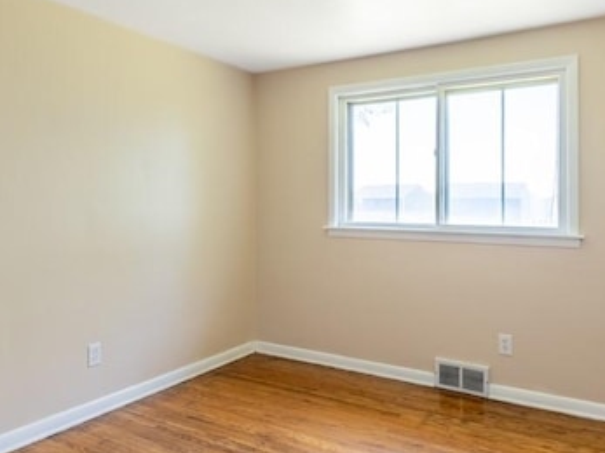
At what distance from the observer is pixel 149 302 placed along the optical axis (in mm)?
3387

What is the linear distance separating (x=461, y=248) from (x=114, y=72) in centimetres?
239

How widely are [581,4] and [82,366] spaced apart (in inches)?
131

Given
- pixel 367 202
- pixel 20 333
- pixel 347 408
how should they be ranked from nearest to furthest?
pixel 20 333 < pixel 347 408 < pixel 367 202

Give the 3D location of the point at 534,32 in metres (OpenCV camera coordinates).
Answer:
(1.37, -1.15, 3.18)

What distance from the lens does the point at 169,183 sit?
139 inches

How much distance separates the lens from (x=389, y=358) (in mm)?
3746

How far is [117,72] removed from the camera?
313 cm

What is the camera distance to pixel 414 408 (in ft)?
10.4

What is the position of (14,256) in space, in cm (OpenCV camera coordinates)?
(-142, 15, 261)

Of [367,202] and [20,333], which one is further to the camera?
[367,202]

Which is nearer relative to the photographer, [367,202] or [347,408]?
[347,408]

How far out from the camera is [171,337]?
3.58 m

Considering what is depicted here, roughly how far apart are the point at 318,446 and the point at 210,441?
1.82ft

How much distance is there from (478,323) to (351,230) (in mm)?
1073

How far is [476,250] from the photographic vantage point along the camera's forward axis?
3402 mm

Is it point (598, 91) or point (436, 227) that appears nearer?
point (598, 91)

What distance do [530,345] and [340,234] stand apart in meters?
1.45

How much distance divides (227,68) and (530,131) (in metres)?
2.18

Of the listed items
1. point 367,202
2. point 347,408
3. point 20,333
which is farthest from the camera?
point 367,202

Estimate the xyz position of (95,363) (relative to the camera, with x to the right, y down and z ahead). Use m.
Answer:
(-1.19, 0.78, 3.04)

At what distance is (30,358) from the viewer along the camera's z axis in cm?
270

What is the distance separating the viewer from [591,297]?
3053 millimetres
